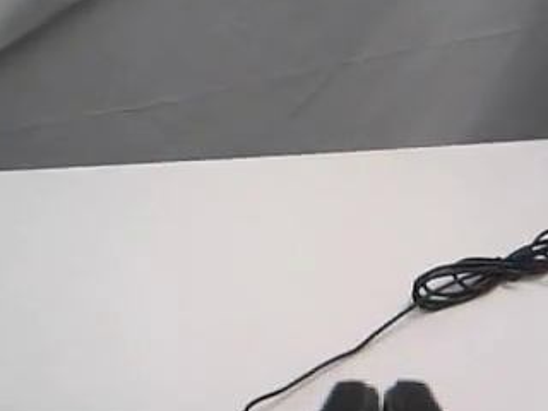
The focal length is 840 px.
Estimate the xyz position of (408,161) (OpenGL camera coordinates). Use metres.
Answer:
(0.106, 0.035, -0.659)

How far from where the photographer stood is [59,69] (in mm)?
1216

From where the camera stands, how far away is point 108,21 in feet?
3.832

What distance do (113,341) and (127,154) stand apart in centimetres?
77.4

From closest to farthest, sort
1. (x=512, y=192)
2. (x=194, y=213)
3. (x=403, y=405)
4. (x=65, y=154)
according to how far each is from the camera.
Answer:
(x=403, y=405), (x=512, y=192), (x=194, y=213), (x=65, y=154)

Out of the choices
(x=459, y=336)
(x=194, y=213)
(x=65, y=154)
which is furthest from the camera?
(x=65, y=154)

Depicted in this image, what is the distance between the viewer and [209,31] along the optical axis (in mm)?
1156

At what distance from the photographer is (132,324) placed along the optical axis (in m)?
0.535

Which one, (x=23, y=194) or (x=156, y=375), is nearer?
(x=156, y=375)

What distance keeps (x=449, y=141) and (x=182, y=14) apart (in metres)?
0.399

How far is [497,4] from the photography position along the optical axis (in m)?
1.068

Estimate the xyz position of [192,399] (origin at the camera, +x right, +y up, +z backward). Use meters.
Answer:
(-0.044, -0.106, -0.464)

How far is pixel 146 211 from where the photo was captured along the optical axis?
660mm

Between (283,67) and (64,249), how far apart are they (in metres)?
0.604

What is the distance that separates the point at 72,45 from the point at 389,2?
0.431 m

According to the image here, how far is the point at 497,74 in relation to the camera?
1114 millimetres

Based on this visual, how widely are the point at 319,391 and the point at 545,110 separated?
2.598 feet

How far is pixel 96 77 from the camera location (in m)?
1.215

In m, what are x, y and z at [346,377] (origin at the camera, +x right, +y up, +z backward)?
(0.040, -0.094, -0.456)

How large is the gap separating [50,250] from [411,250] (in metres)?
0.263

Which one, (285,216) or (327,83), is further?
(327,83)

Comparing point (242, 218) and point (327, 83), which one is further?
point (327, 83)

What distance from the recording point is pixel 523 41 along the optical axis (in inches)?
42.72
